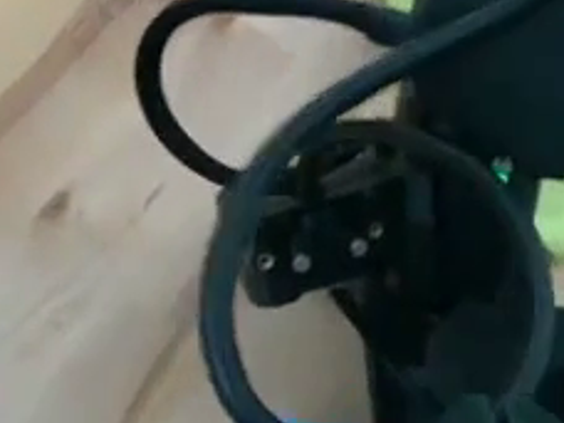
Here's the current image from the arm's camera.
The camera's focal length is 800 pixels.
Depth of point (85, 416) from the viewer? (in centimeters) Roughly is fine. 31cm, roughly.
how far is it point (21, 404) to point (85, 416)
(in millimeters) 22mm or so.
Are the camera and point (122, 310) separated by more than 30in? No.
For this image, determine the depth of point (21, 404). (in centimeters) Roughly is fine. Close to 30cm.
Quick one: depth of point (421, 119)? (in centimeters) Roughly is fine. I'd say 21cm.
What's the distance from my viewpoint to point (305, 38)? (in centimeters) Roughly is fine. Roughly 45cm from the viewpoint.
